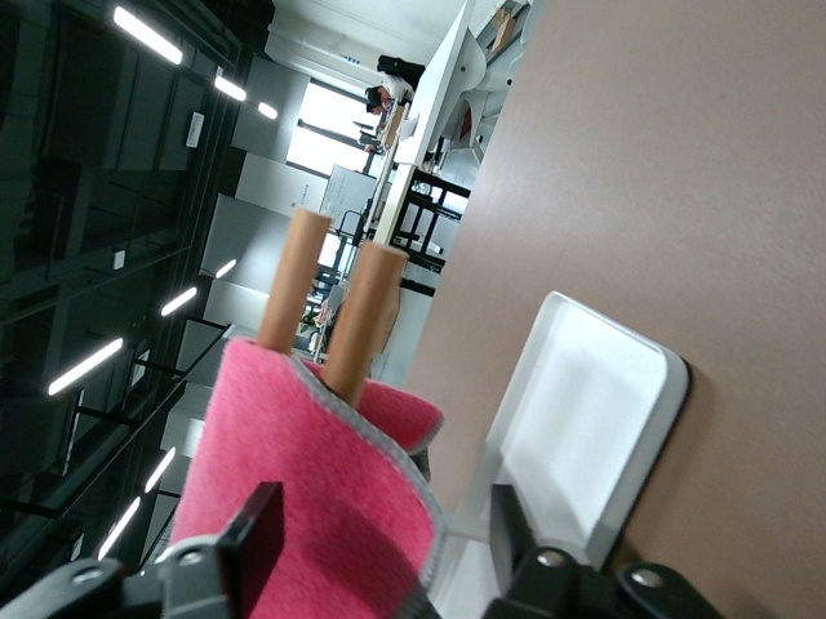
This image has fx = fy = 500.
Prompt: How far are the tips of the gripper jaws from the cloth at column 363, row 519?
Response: approx. 0.015 metres

